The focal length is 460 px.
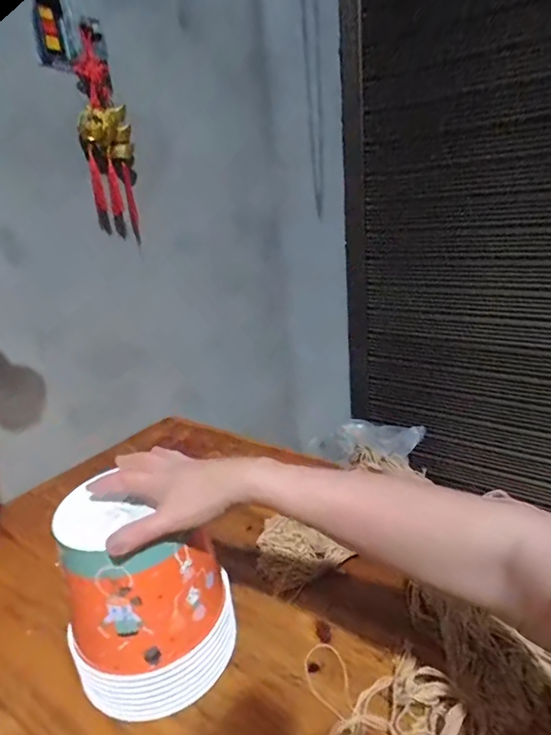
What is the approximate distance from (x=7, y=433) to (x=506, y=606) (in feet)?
2.590

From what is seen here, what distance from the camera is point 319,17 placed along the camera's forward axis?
1.314 meters

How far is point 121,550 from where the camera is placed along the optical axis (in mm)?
377

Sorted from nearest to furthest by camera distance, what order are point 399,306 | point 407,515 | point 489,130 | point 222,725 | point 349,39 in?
point 407,515 → point 222,725 → point 489,130 → point 349,39 → point 399,306

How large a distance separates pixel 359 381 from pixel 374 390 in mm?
67

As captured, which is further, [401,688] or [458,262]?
[458,262]

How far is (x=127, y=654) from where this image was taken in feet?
1.358

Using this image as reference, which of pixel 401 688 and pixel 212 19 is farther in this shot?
pixel 212 19

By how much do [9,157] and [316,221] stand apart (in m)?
0.910

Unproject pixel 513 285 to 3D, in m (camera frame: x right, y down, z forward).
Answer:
(0.724, -0.248, 1.404)

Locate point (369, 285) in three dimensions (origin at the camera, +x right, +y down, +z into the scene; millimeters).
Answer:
(336, -292, 1653)

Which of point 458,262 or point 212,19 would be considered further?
point 458,262

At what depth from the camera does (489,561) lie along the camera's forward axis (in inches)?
12.06

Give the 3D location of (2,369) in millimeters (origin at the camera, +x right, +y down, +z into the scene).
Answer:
(-449, 3, 759)

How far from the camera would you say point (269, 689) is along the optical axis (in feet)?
1.490

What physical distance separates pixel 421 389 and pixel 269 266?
0.702 m

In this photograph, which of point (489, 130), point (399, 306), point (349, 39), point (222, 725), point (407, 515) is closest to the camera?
point (407, 515)

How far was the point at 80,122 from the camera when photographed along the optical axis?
31.15 inches

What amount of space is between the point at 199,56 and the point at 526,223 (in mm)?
955

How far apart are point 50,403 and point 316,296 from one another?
982 mm

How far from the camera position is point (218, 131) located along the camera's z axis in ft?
4.007

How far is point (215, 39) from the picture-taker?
3.746ft

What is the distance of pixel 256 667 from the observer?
47.8 cm
